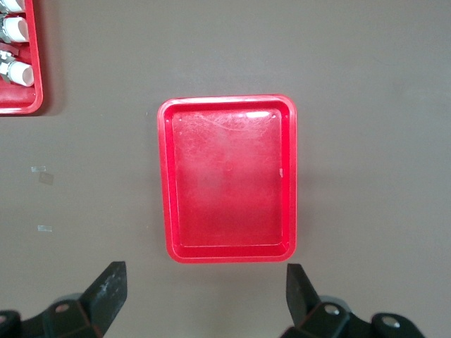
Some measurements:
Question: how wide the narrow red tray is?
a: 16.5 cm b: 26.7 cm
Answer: b

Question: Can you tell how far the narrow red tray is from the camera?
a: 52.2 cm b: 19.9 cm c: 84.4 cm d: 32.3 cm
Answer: a

